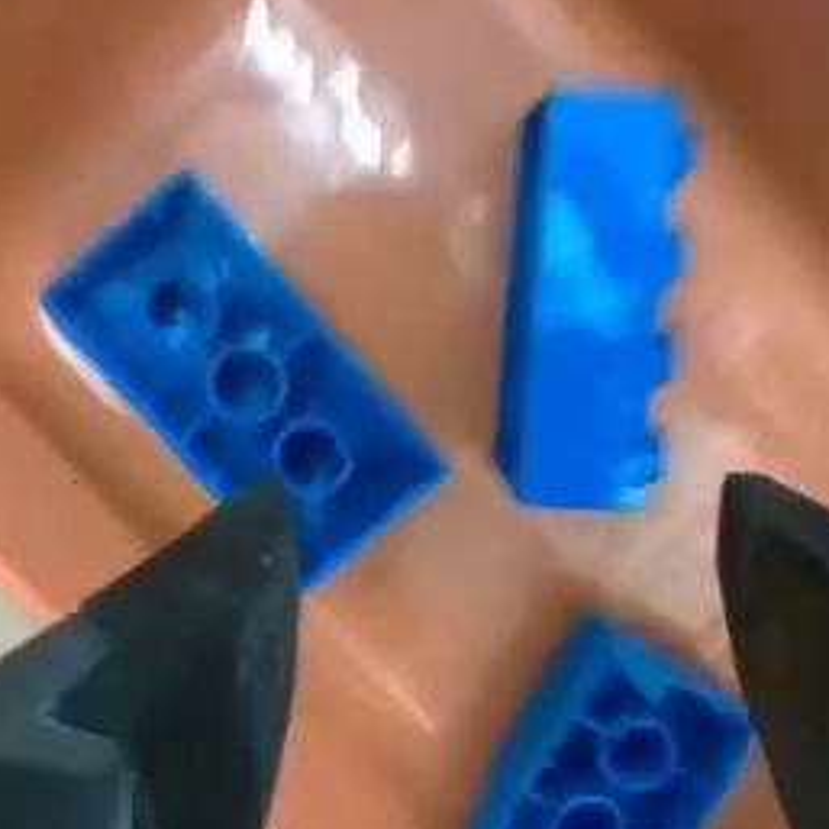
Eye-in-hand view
- Along whichever side is longest, how long is the blue block @ x=175, y=308? [mm] Format: JSON
- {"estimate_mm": 63}
- Before I do anything, I need to know how wide the blue block @ x=175, y=308 is. [mm] Format: JSON
- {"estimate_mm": 31}
- Please report the distance between the lens and the blue block @ x=175, y=308. [mm] Format: JSON
- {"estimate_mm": 165}
